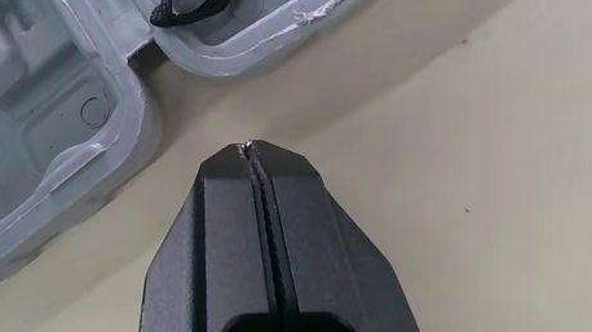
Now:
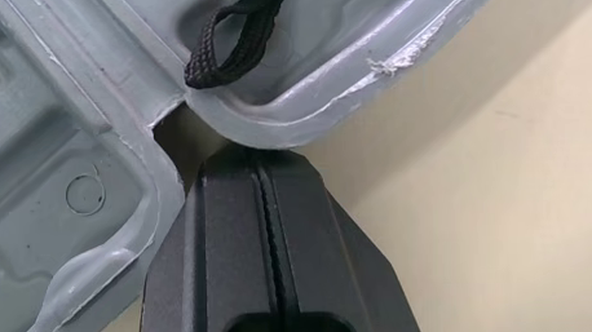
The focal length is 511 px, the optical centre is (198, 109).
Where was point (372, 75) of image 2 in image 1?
[296, 23]
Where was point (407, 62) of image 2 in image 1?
[322, 13]
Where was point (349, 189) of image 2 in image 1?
[295, 123]
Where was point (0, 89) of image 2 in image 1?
[37, 26]
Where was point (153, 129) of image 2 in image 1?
[128, 58]
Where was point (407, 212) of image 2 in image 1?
[341, 146]
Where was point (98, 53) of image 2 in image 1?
[98, 0]
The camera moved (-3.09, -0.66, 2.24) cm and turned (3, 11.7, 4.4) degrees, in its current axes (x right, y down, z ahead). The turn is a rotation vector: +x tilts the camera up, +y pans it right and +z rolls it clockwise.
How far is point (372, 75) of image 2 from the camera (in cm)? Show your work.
Same point in image 1: (296, 23)
Lens distortion: small
With the camera's turn undone = (296, 23) rotated by (-3, -11.7, -4.4) degrees = (185, 48)
Shift in x = 185 - 372 = -187 px
Pixels from centre = 185 - 198 = -13 px
Depth = (focal length · move right - pixels from centre · move ahead) / shift = (511 · (-3.09) - (-13) · 2.24) / (-187) = (-1578.99 - (-29.12)) / (-187) = -1549.87 / (-187) = 8.3 cm
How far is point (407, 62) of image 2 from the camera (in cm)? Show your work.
Same point in image 1: (322, 13)
Lens distortion: small
With the camera's turn undone = (322, 13) rotated by (-3, -11.7, -4.4) degrees = (208, 38)
Shift in x = 208 - 407 = -199 px
Pixels from centre = 208 - 198 = 10 px
Depth = (focal length · move right - pixels from centre · move ahead) / shift = (511 · (-3.09) - 10 · 2.24) / (-199) = (-1578.99 - 22.4) / (-199) = -1601.39 / (-199) = 8.0 cm
